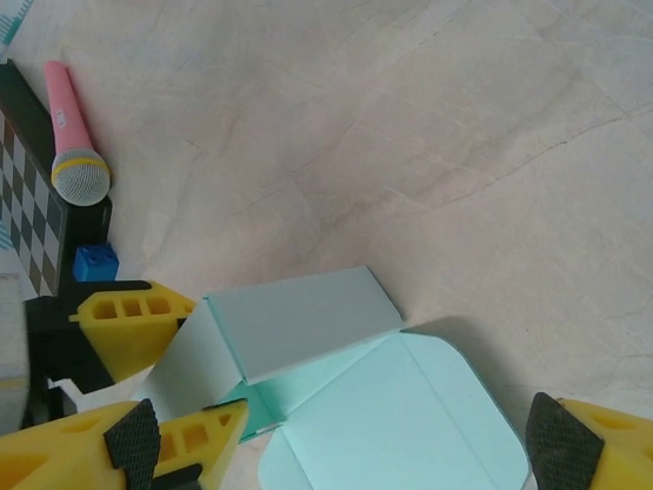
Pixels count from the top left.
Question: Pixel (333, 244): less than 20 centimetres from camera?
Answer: Nope.

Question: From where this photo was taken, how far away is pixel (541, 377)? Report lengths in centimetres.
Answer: Estimated at 20.0 centimetres.

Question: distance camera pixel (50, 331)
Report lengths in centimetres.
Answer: The depth is 19.1 centimetres.

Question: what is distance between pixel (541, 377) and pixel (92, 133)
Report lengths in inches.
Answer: Roughly 19.3 inches in a straight line.

